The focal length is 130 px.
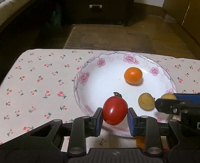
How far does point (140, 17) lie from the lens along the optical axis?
1.171 metres

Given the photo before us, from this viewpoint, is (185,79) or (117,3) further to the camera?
(117,3)

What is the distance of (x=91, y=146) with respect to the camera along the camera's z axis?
7.23 inches

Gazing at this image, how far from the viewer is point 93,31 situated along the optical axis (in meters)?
0.426

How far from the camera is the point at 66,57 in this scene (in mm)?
311

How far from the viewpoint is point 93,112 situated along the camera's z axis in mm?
202

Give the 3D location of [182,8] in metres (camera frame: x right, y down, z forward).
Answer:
(0.684, -0.635, 0.848)

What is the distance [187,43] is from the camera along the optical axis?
865 mm

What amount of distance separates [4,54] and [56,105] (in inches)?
10.04

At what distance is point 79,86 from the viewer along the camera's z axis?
223mm

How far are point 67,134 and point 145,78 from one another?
214mm

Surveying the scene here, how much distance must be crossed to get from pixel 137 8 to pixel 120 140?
1.376 meters

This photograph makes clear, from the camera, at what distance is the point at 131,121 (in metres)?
0.113

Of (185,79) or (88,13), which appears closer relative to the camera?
(185,79)

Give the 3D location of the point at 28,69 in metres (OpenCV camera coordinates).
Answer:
(-0.170, -0.028, 0.281)

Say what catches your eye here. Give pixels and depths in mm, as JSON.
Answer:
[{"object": "white cherry-print cloth", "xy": [32, 81], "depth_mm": 258}, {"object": "orange round fruit", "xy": [133, 75], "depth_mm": 242}, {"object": "red cherry tomato", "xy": [115, 110], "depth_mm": 138}, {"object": "yellow-brown fruit", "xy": [146, 101], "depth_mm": 207}]

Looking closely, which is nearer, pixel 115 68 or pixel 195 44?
pixel 115 68

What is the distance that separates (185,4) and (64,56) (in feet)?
3.541
